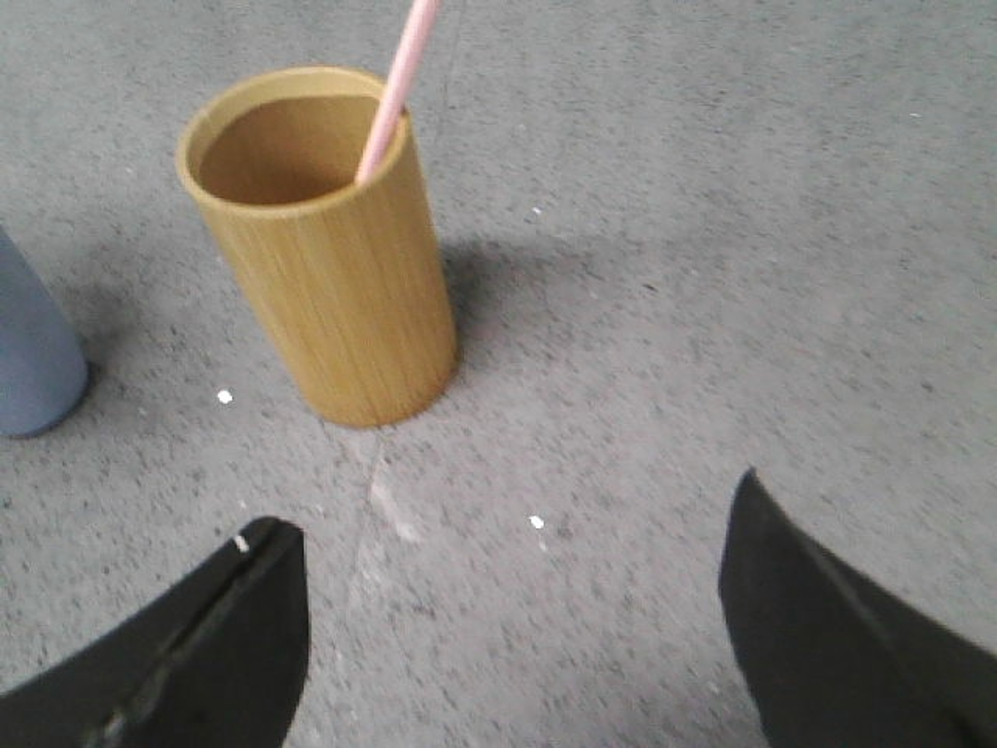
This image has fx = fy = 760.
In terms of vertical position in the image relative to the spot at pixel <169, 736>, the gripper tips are further up.
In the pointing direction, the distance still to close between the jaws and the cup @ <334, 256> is 6.2 inches.
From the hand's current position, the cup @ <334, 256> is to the left.
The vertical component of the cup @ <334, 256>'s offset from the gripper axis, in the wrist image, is 0.4 inches up.
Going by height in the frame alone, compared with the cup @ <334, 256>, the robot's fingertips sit lower.
